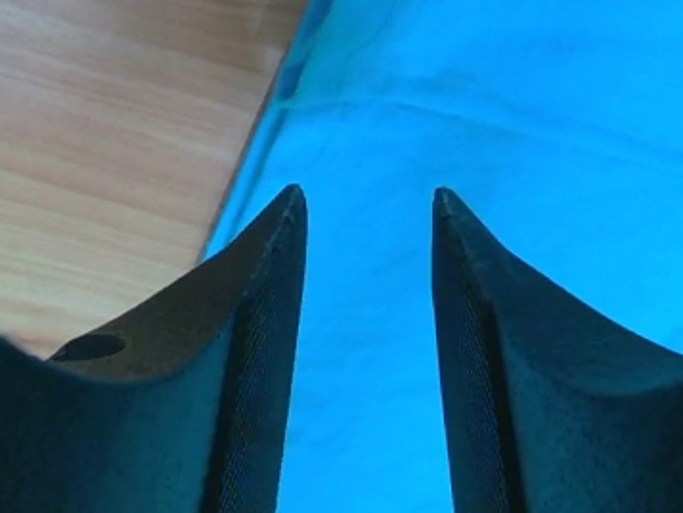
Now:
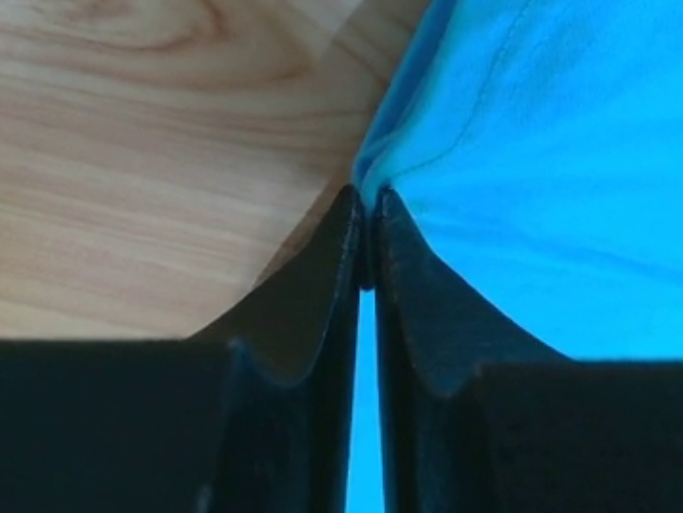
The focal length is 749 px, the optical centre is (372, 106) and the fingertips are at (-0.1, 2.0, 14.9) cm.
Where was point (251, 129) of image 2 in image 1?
out of view
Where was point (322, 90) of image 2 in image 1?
out of view
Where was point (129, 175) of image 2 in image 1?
[101, 32]
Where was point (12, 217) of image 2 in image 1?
out of view
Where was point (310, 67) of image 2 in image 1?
out of view
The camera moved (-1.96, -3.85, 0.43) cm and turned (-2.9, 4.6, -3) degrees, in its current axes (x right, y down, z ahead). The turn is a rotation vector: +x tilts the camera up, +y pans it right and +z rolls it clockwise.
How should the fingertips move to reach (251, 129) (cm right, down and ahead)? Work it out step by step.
In image 1: out of view, so can't triangulate
Depth by eye: about 14.1 cm
Right of the camera = (x - centre x) * depth / focal length = (251 - 372) * 14.1 / 749 = -2.3 cm
Down from the camera = (y - centre y) * depth / focal length = (129 - 106) * 14.1 / 749 = 0.4 cm
From the fingertips = (right, down, depth) - fingertips = (-2.3, 0.4, 14.1) - (-0.1, 2.0, 14.9) = (-2.2, -1.6, -0.8) cm
Between the fingers? maybe
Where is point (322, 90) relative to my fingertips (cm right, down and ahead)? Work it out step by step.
In image 1: out of view, so can't triangulate
Depth by eye: about 14.0 cm
Right of the camera = (x - centre x) * depth / focal length = (322 - 372) * 14.0 / 749 = -0.9 cm
Down from the camera = (y - centre y) * depth / focal length = (90 - 106) * 14.0 / 749 = -0.3 cm
From the fingertips = (right, down, depth) - fingertips = (-0.9, -0.3, 14.0) - (-0.1, 2.0, 14.9) = (-0.8, -2.3, -0.9) cm
Between the fingers? no
